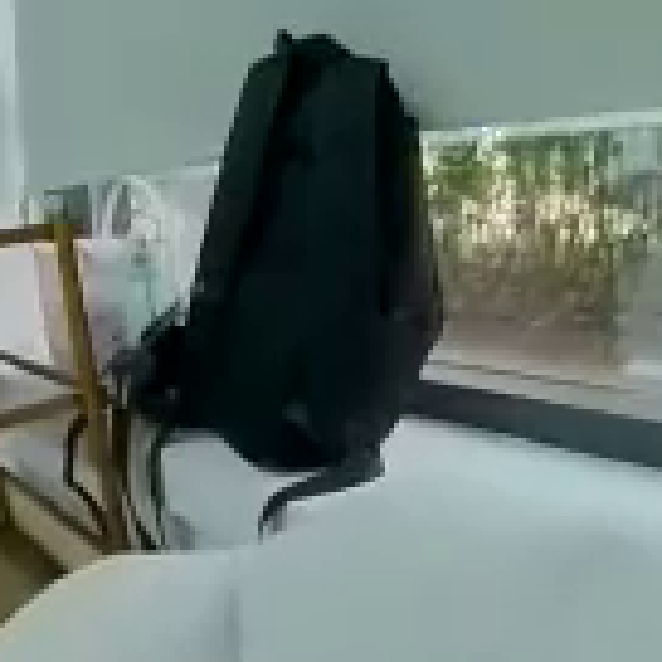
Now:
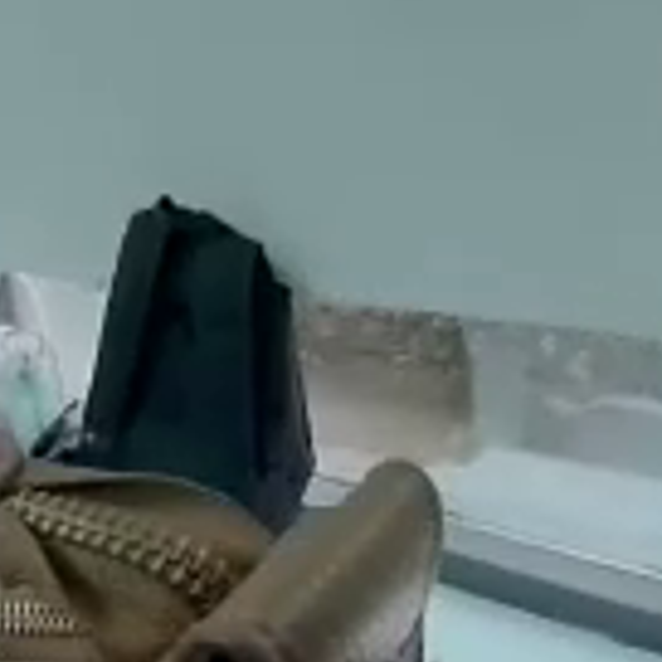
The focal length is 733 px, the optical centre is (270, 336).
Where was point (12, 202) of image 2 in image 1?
[136, 101]
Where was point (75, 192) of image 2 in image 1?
[196, 75]
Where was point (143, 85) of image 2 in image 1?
out of view
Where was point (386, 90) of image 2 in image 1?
out of view
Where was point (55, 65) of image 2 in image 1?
out of view
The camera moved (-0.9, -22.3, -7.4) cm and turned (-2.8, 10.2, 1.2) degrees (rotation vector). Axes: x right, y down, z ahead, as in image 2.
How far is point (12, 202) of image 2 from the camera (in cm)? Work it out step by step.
Same point in image 1: (136, 101)
Lens distortion: too large to triangulate
Estimated depth ≈ 121.4 cm
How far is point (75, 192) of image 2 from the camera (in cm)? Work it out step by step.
Same point in image 1: (196, 75)
Lens distortion: too large to triangulate
Estimated depth ≈ 109.4 cm
